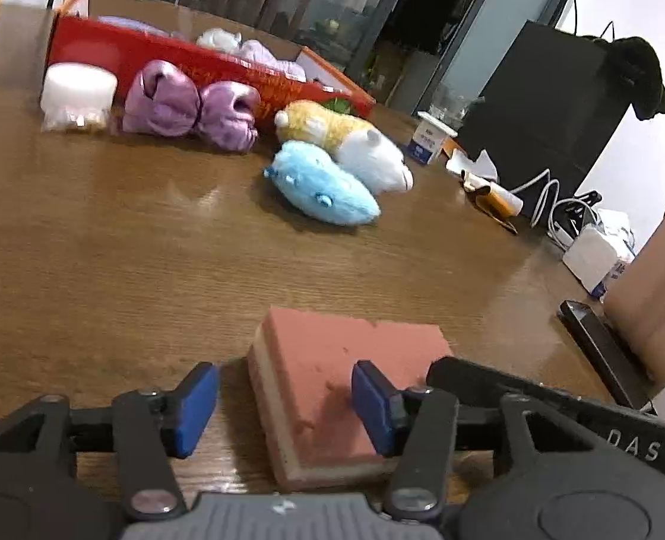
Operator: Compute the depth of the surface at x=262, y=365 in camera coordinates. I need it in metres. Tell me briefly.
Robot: From where the picture was taken, the surface at x=262, y=365 is about 0.176 m away.
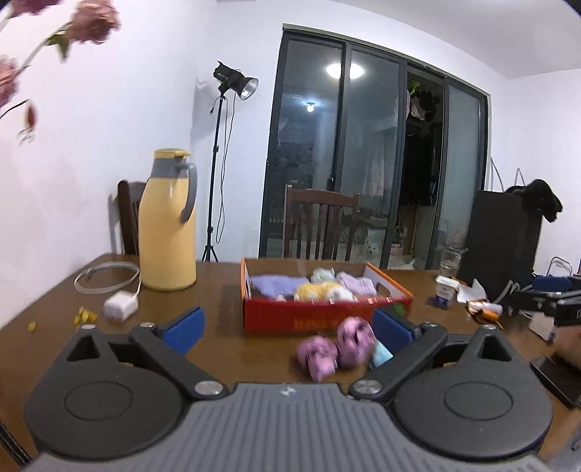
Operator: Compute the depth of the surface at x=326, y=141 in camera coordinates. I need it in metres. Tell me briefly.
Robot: From where the picture was taken, the surface at x=326, y=141 is about 2.174 m away.
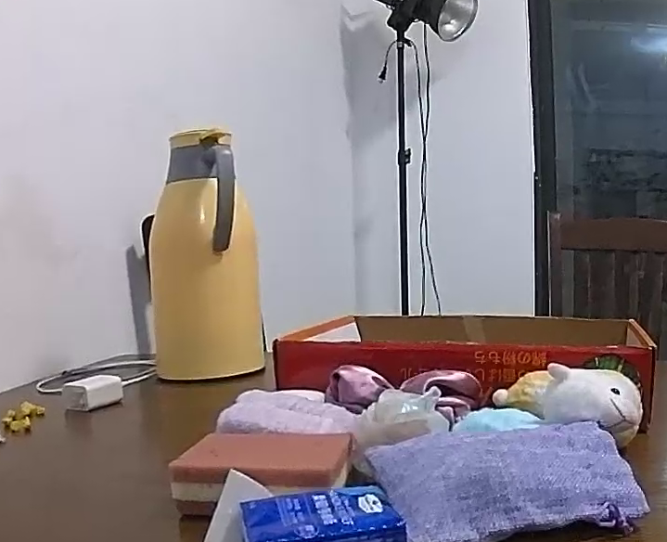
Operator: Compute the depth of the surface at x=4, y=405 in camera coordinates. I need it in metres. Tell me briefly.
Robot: From where the picture was taken, the surface at x=4, y=405 is about 0.799 m away.
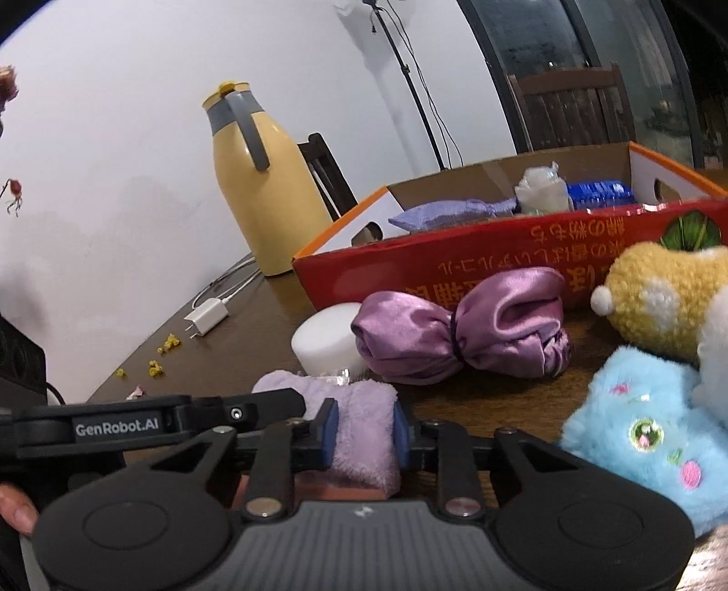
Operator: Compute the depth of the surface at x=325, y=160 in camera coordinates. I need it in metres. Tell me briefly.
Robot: From where the picture was taken, the surface at x=325, y=160 is about 1.034 m away.
